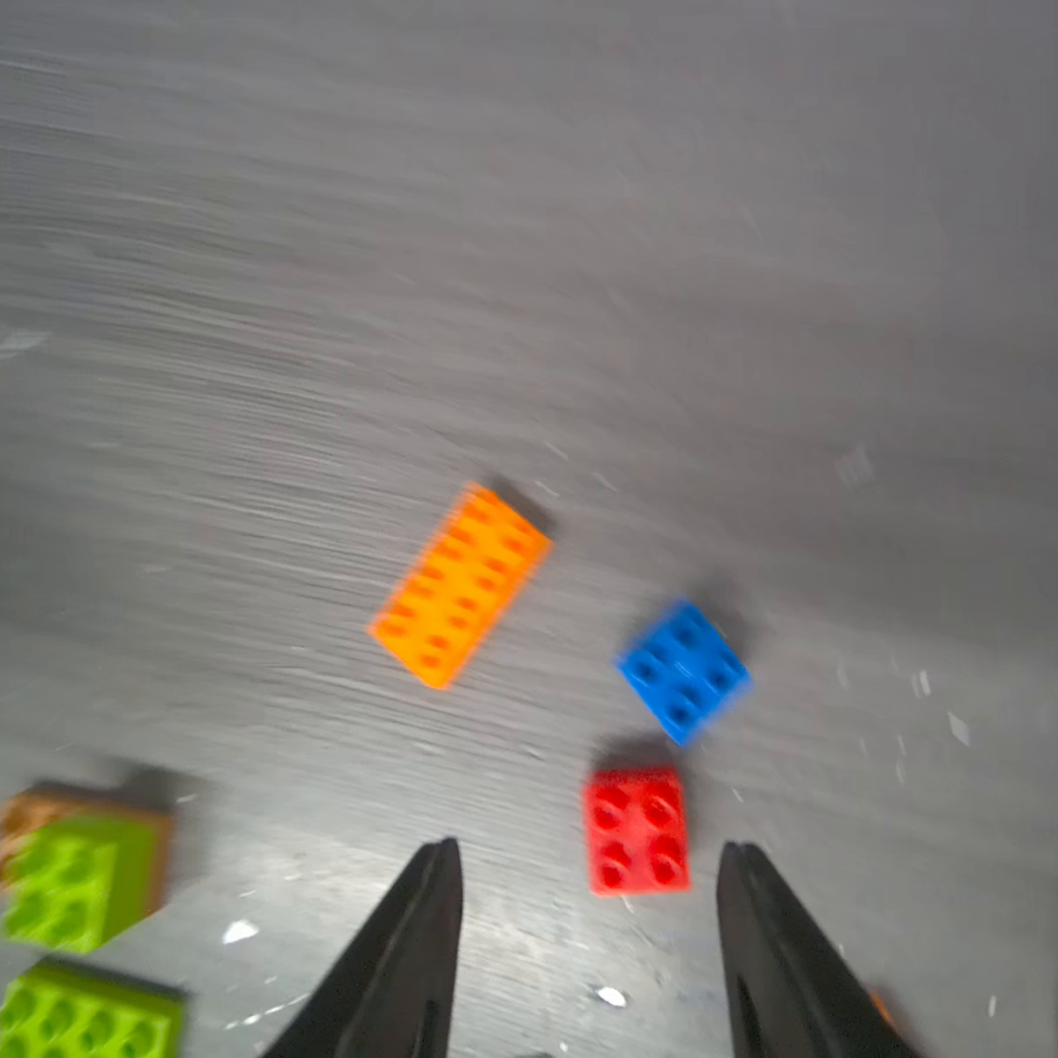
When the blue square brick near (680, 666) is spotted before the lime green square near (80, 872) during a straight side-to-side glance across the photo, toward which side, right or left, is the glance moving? left
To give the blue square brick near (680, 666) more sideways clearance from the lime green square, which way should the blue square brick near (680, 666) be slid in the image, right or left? right
